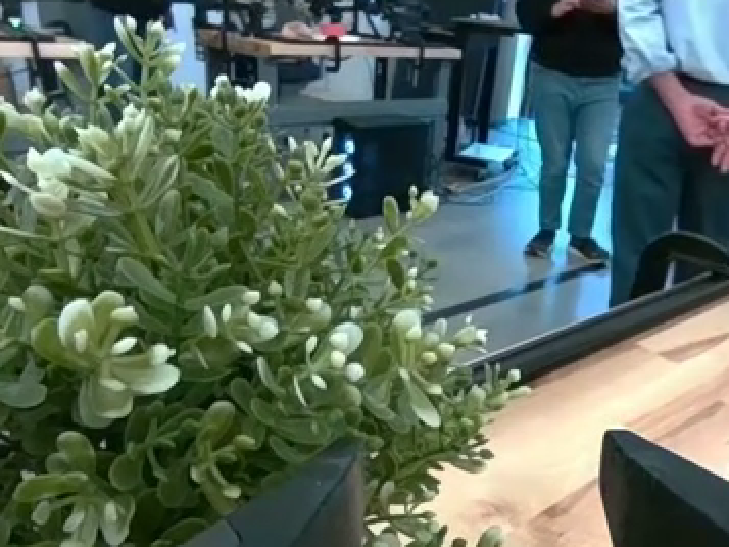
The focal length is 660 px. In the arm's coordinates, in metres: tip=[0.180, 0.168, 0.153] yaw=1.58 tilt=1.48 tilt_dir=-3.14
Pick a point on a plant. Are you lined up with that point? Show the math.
Plant: pixel (66, 341)
Going straight down, the gripper lands: below the image
Offset right in the image: about -0.059 m
Offset up in the image: about -0.012 m, after correcting for the viewing angle (in raw pixels, the point is above the landing spot)
Image right, in the arm's axes = (cos(yaw), sin(yaw)) = (cos(1.58), sin(1.58)) = (-0.009, 1.000)
Image up, in the arm's axes = (-sin(yaw), cos(yaw)) = (-1.000, -0.009)
Move = offset right * image right + offset up * image up = -0.059 * (-0.009, 1.000) + (-0.012) * (-1.000, -0.009) = (0.013, -0.059) m
Goal = tip + move = (0.180, 0.168) + (0.013, -0.059) = (0.193, 0.109) m
Distance to move = sqrt(0.013^2 + (-0.059)^2) = 0.060 m
Lined up (within 0.02 m)? 0.060 >= 0.02, so no
